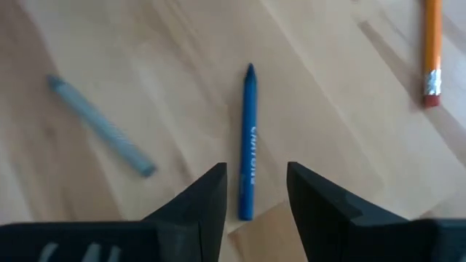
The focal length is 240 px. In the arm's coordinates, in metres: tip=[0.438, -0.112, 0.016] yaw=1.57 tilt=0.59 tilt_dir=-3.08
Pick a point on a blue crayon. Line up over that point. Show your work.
Blue crayon: pixel (247, 141)
Spot straight below the gripper: (258, 173)
Gap right in the picture ≈ -0.006 m
Gap up in the picture ≈ 0.018 m
Picture right, in the arm's axes = (cos(yaw), sin(yaw)) = (cos(1.57), sin(1.57)) = (0.001, 1.000)
Picture up, in the arm's axes = (-sin(yaw), cos(yaw)) = (-1.000, 0.001)
Move = gap right · picture right + gap up · picture up = -0.006 · (0.001, 1.000) + 0.018 · (-1.000, 0.001) = (-0.018, -0.006) m
Target = tip + move = (0.438, -0.112) + (-0.018, -0.006) = (0.420, -0.118) m
Distance to move = √((-0.018)² + (-0.006)²) = 0.019 m
Lined up already (within 0.02 m)? 0.019 < 0.02, so yes
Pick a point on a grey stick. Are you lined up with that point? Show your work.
Grey stick: pixel (103, 135)
Spot straight below the gripper: (258, 173)
Gap right in the picture ≈ -0.091 m
Gap up in the picture ≈ 0.022 m
Picture right, in the arm's axes = (cos(yaw), sin(yaw)) = (cos(1.57), sin(1.57)) = (0.001, 1.000)
Picture up, in the arm's axes = (-sin(yaw), cos(yaw)) = (-1.000, 0.001)
Move = gap right · picture right + gap up · picture up = -0.091 · (0.001, 1.000) + 0.022 · (-1.000, 0.001) = (-0.022, -0.091) m
Target = tip + move = (0.438, -0.112) + (-0.022, -0.091) = (0.416, -0.203) m
Distance to move = √((-0.022)² + (-0.091)²) = 0.094 m
Lined up (within 0.02 m)? 0.094 ≥ 0.02, so no
